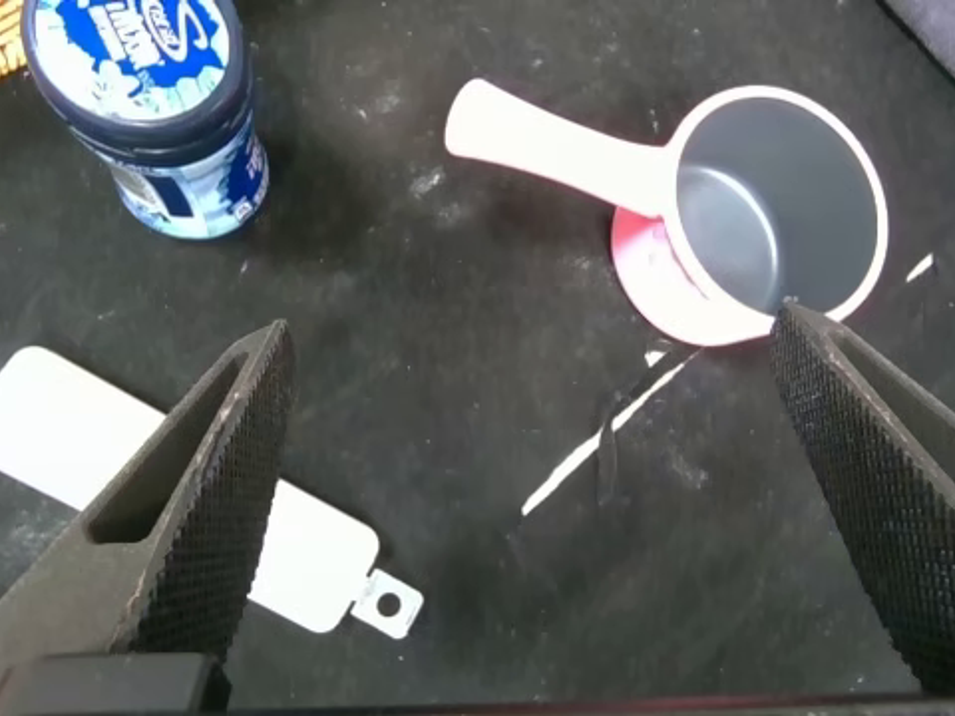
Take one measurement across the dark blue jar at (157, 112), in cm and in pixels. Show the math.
True size ~ 4.2 cm
Endpoints: (70, 128), (252, 95)
Size in the image = sqrt((252 - 70)**2 + (128 - 95)**2) = 185 px
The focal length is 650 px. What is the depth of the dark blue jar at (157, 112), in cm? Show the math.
Depth = focal length * true size / size in the image = 650 * 4.2 / 185 = 14.8 cm
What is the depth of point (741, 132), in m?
0.241
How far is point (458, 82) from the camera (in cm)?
25.4
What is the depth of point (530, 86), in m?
0.262
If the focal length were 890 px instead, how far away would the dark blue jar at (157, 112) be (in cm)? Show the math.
Depth = focal length * true size / size in the image = 890 * 4.2 / 185 = 20.2 cm
